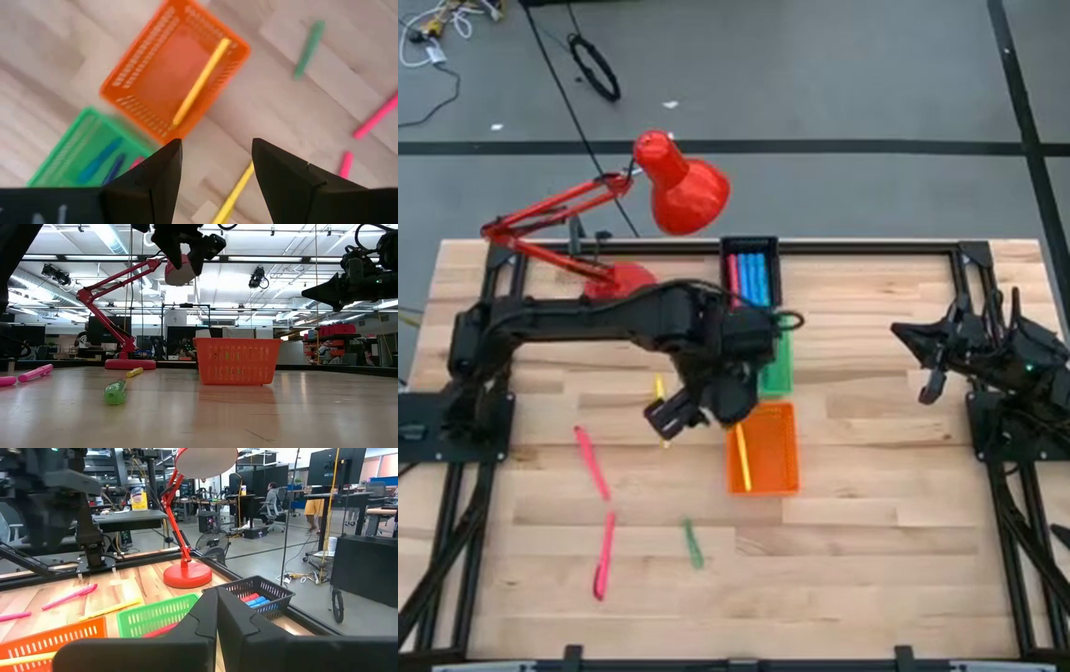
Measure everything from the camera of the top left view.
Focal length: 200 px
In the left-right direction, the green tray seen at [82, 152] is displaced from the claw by 19 cm to the left.
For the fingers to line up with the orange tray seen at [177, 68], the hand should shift 4 cm to the left.
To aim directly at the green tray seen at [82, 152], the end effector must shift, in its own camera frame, down.
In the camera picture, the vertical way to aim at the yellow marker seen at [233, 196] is down.
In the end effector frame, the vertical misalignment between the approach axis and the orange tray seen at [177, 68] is 2 cm up.
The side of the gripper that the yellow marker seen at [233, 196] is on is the right.
